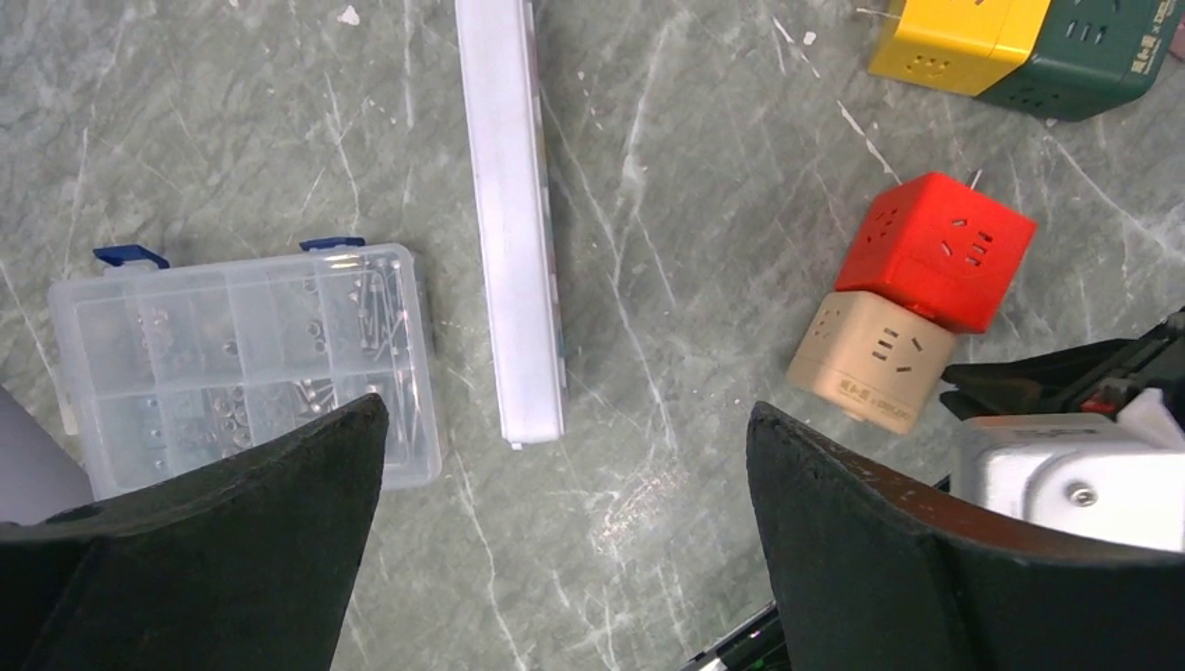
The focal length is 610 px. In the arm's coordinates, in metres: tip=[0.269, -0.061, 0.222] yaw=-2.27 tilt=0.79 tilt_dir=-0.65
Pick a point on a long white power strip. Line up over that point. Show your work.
Long white power strip: at (520, 285)
Spot straight below the gripper: (600, 333)
Gap right in the picture ≈ -0.034 m
Gap up in the picture ≈ 0.029 m
Picture right, in the arm's axes = (cos(yaw), sin(yaw)) = (cos(-2.27), sin(-2.27)) = (-0.644, -0.765)
Picture up, in the arm's axes = (-sin(yaw), cos(yaw)) = (0.765, -0.644)
Move = gap right × picture right + gap up × picture up = -0.034 × (-0.644, -0.765) + 0.029 × (0.765, -0.644) = (0.044, 0.007) m
New position = tip + move = (0.269, -0.061) + (0.044, 0.007) = (0.313, -0.054) m
Distance to move = √(0.044² + 0.007²) = 0.045 m
Lined up before the move (within 0.02 m)? 0.045 ≥ 0.02, so no
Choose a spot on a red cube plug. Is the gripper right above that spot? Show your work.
Red cube plug: at (939, 245)
Spot straight below the gripper: (600, 333)
Gap right in the picture ≈ 0.163 m
Gap up in the picture ≈ 0.050 m
Picture right, in the arm's axes = (cos(yaw), sin(yaw)) = (cos(-2.27), sin(-2.27)) = (-0.644, -0.765)
Picture up, in the arm's axes = (-sin(yaw), cos(yaw)) = (0.765, -0.644)
Move = gap right × picture right + gap up × picture up = 0.163 × (-0.644, -0.765) + 0.050 × (0.765, -0.644) = (-0.067, -0.157) m
New position = tip + move = (0.269, -0.061) + (-0.067, -0.157) = (0.202, -0.218) m
Distance to move = √((-0.067)² + (-0.157)²) = 0.171 m
Lined up (within 0.02 m)? 0.171 ≥ 0.02, so no
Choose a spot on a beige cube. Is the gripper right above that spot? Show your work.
Beige cube: at (874, 352)
Spot straight below the gripper: (600, 333)
Gap right in the picture ≈ 0.137 m
Gap up in the picture ≈ -0.003 m
Picture right, in the arm's axes = (cos(yaw), sin(yaw)) = (cos(-2.27), sin(-2.27)) = (-0.644, -0.765)
Picture up, in the arm's axes = (-sin(yaw), cos(yaw)) = (0.765, -0.644)
Move = gap right × picture right + gap up × picture up = 0.137 × (-0.644, -0.765) + (-0.003) × (0.765, -0.644) = (-0.091, -0.103) m
New position = tip + move = (0.269, -0.061) + (-0.091, -0.103) = (0.178, -0.164) m
Distance to move = √((-0.091)² + (-0.103)²) = 0.137 m
Lined up (within 0.02 m)? 0.137 ≥ 0.02, so no
